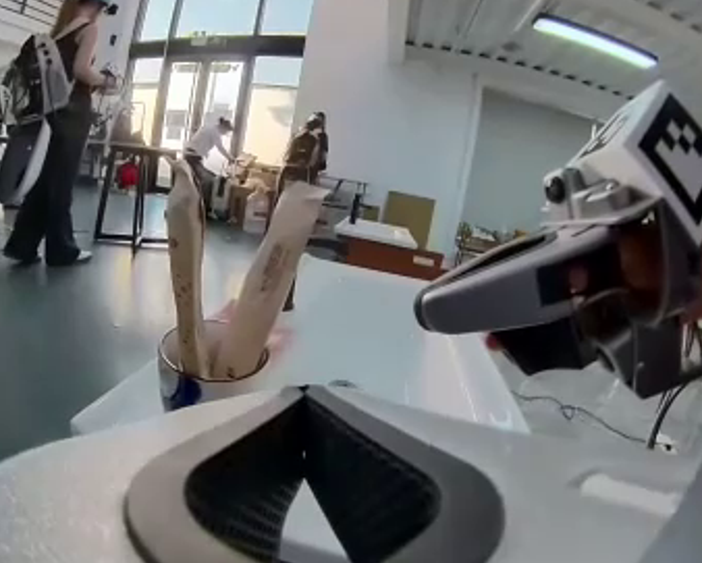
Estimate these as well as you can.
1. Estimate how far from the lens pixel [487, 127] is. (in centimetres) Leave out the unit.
353.6
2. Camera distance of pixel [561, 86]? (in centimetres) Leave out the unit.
320.8
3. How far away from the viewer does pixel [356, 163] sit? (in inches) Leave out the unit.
142.2
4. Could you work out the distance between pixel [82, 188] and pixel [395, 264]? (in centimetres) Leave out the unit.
434.6
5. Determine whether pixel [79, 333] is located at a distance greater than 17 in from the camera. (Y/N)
Y
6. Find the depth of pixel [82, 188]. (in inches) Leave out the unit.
127.0
